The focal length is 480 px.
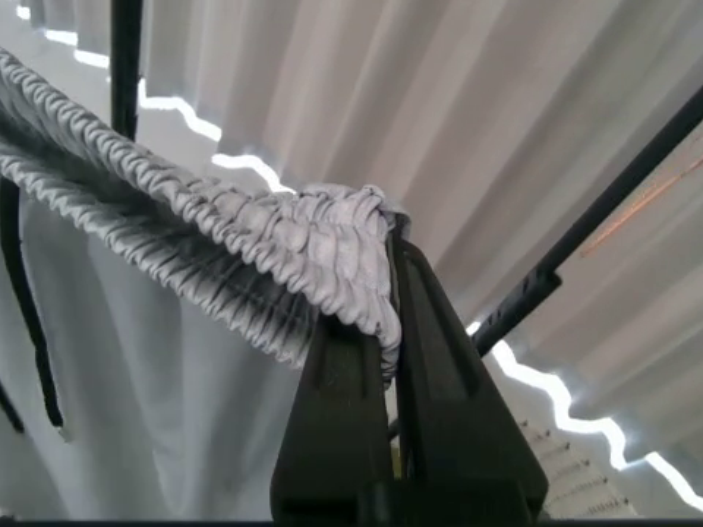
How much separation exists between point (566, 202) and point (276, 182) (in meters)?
0.878

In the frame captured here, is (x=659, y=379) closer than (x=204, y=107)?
Yes

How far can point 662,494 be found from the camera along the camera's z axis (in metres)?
1.354

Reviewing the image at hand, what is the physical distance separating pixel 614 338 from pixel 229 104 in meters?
1.314

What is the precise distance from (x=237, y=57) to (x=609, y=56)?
972 mm

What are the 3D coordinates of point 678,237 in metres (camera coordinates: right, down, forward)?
(0.735, -0.057, 1.070)

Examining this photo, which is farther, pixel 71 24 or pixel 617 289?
pixel 71 24

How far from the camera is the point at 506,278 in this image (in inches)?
51.44

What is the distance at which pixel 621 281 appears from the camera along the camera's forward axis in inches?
46.51

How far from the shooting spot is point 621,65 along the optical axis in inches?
37.83

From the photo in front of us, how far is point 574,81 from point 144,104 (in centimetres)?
138.3

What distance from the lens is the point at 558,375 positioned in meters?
1.417

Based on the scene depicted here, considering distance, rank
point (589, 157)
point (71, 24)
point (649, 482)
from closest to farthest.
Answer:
point (589, 157) < point (649, 482) < point (71, 24)

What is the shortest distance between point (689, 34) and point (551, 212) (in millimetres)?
437

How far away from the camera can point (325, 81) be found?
1316 mm

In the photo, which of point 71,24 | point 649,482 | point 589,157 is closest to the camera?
point 589,157

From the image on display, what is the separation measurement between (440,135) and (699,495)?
4.120 feet

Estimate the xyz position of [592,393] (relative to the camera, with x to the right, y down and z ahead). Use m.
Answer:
(0.684, 0.369, 1.351)

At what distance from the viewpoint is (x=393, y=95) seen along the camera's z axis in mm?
1254

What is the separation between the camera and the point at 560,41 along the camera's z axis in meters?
0.994

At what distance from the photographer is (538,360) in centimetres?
141.1

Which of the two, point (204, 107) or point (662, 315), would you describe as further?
point (204, 107)

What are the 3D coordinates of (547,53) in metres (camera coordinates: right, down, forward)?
(0.420, -0.451, 1.019)
